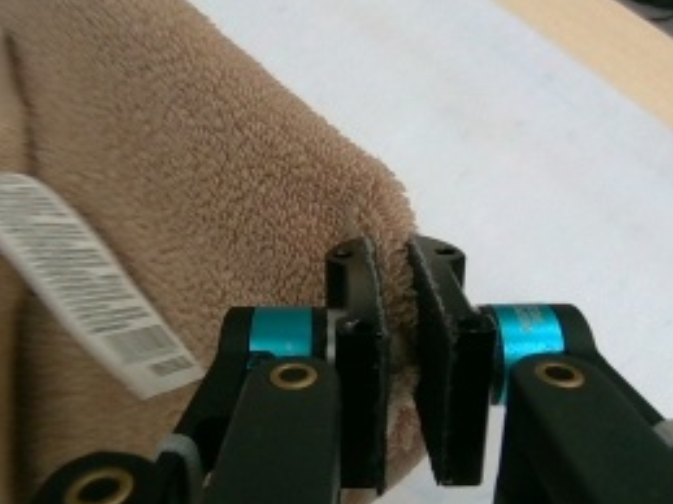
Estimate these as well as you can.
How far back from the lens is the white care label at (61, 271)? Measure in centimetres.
15.1 centimetres.
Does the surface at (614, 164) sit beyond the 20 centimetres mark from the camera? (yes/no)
Yes.
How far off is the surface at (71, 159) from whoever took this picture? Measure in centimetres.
17.9 centimetres.
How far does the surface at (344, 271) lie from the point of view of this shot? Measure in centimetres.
9.9 centimetres.
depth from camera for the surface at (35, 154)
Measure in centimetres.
18.6 centimetres.
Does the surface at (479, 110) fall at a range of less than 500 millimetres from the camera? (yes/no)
Yes.
